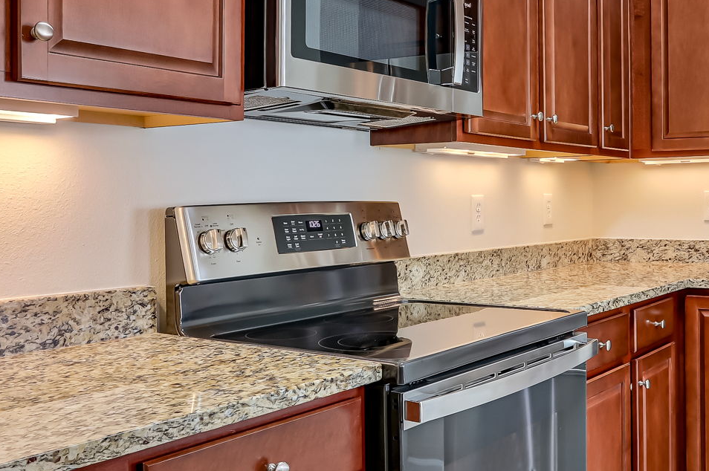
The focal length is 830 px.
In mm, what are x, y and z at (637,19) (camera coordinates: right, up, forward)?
(1072, 819, 2980)

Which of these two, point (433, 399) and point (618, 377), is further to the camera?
point (618, 377)

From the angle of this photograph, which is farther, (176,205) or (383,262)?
(383,262)

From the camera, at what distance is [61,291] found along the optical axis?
1710mm

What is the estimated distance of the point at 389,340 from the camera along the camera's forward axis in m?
1.68

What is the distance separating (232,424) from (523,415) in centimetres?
77

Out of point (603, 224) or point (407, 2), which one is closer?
point (407, 2)

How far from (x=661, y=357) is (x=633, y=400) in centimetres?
23

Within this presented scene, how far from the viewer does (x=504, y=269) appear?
286 cm

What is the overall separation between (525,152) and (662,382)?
0.86m

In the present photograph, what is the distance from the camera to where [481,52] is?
2149 millimetres

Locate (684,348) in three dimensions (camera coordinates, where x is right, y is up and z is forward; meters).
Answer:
(1.10, -0.38, 2.67)

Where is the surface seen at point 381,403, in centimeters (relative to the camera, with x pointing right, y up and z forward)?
(5, -28, 145)

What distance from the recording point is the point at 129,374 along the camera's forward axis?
55.7 inches

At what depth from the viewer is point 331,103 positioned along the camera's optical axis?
1.87 meters

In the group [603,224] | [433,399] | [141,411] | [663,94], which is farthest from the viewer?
[603,224]

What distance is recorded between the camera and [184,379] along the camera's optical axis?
1.36m

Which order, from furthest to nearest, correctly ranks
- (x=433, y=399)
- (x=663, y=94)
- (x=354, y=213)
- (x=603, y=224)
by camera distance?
1. (x=603, y=224)
2. (x=663, y=94)
3. (x=354, y=213)
4. (x=433, y=399)

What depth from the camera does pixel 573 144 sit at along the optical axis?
2.65 m

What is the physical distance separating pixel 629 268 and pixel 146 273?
196 centimetres

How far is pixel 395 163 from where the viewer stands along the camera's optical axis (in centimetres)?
246

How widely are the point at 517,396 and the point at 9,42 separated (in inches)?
45.1

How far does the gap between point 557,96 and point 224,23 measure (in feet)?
4.37
